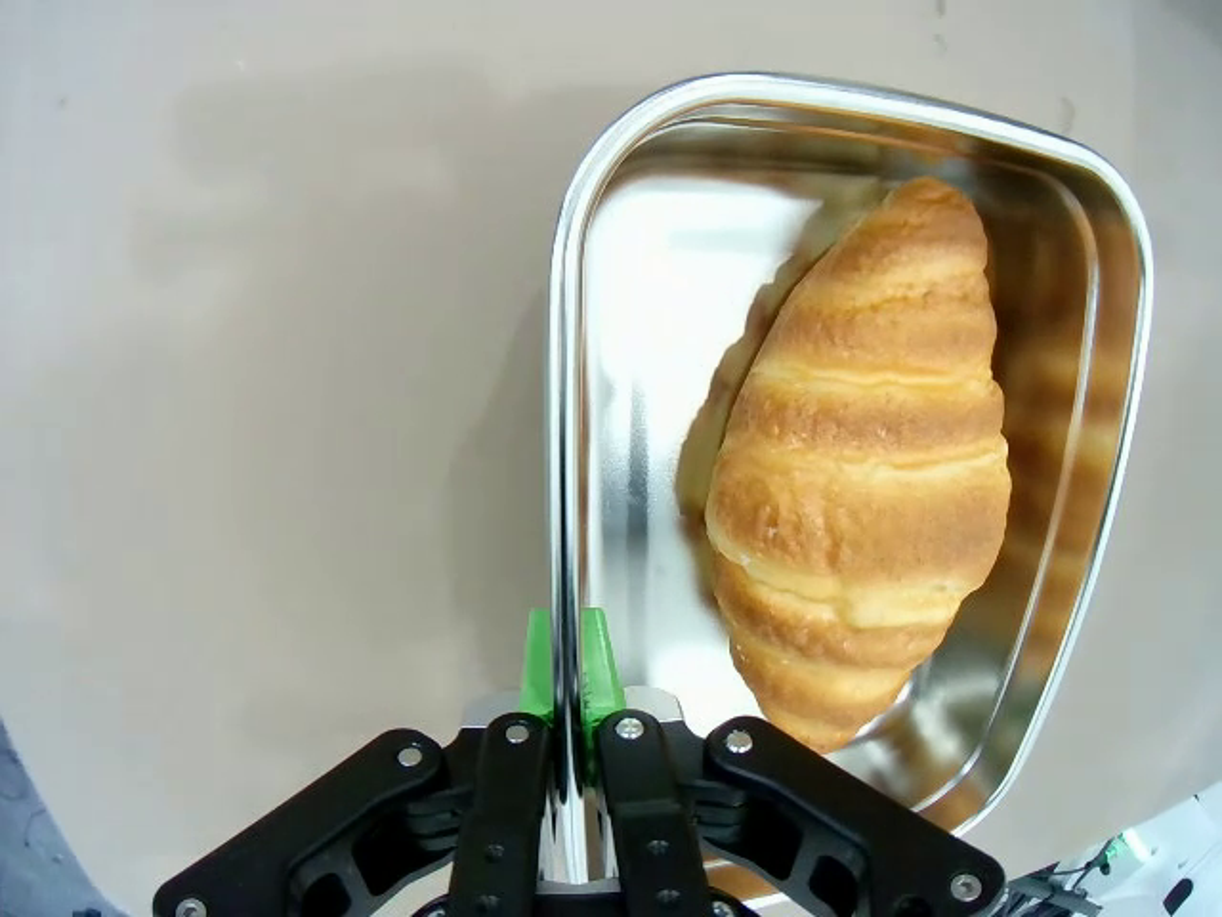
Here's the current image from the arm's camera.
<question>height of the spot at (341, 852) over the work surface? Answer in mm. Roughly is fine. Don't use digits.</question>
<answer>One hundred three millimetres</answer>
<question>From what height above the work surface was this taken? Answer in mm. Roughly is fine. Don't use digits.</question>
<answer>One hundred sixty-four millimetres</answer>
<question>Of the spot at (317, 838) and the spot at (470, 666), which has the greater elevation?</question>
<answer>The spot at (317, 838)</answer>
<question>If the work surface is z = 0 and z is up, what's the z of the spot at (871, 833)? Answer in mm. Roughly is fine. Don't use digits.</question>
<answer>One hundred thirteen millimetres</answer>
